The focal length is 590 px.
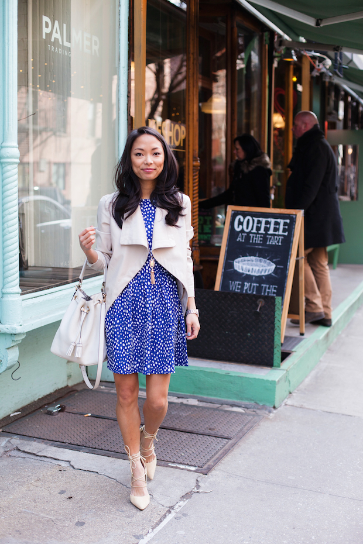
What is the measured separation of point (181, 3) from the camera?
5387mm

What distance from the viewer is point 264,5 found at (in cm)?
477

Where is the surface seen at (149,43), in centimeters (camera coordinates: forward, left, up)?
(500, 28, 195)

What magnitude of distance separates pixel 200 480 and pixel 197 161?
3.23 metres

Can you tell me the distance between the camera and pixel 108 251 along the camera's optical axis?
2826 mm

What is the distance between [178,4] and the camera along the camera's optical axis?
5371 millimetres

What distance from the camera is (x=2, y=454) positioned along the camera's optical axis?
10.8ft

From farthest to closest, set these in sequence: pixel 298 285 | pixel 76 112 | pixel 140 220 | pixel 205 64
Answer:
1. pixel 205 64
2. pixel 298 285
3. pixel 76 112
4. pixel 140 220

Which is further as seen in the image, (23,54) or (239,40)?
(239,40)

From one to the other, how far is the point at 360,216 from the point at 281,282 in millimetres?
6261

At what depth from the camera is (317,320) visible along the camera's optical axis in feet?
18.6

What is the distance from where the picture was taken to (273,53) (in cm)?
726

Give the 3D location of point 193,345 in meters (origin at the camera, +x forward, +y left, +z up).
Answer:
(4.54, -0.09, -0.57)

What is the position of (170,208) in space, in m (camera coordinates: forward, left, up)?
(2.77, 0.05, 0.30)

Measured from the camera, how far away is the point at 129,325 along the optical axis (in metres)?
2.71

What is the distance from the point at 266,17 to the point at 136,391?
4.37 m

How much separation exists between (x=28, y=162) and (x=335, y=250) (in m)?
7.01

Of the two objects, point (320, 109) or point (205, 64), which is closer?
point (205, 64)

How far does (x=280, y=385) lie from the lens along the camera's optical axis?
4.13m

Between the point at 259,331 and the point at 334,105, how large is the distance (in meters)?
7.73

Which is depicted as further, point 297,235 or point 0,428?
point 297,235

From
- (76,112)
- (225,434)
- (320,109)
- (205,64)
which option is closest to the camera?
(225,434)

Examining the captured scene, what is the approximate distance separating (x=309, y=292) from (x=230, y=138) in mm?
2031
